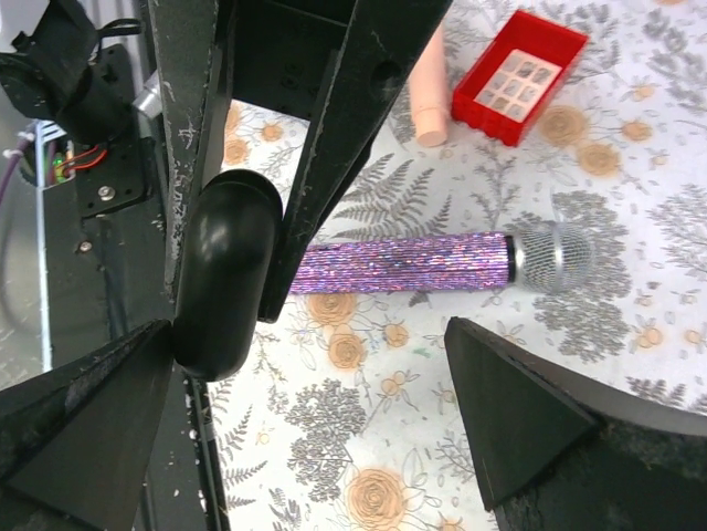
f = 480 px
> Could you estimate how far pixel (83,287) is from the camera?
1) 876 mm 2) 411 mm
2) 411 mm
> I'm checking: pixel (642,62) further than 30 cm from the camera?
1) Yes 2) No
1) Yes
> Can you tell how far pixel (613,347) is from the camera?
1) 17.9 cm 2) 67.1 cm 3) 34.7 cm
3) 34.7 cm
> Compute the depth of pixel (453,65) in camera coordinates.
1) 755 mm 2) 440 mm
2) 440 mm
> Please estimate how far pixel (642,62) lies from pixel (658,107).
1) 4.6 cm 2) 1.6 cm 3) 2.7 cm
1) 4.6 cm
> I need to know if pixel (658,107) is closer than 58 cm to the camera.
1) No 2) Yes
2) Yes
